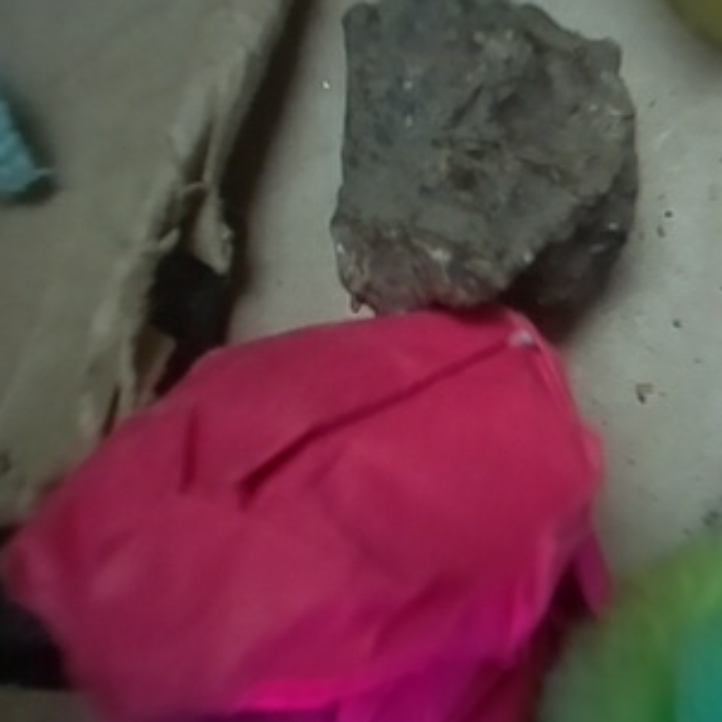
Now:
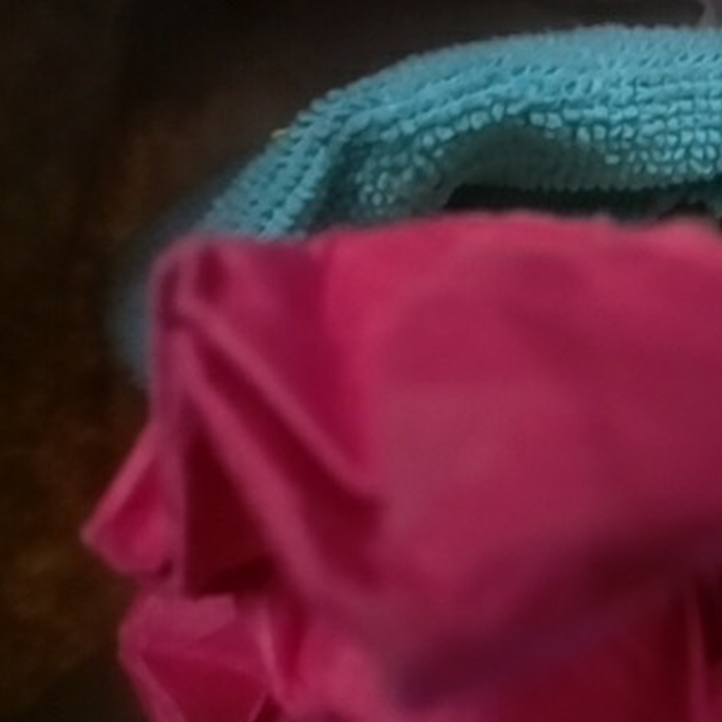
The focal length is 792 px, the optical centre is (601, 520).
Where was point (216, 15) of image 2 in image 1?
out of view
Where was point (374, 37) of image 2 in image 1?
out of view
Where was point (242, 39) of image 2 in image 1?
out of view
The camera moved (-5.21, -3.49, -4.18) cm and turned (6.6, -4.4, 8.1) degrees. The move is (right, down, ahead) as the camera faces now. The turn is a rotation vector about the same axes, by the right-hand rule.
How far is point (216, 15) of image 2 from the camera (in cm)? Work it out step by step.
Same point in image 1: out of view, so can't triangulate
Estimated depth: about 14.5 cm
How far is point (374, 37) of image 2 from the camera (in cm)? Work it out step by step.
Same point in image 1: out of view, so can't triangulate
Estimated depth: about 14.7 cm
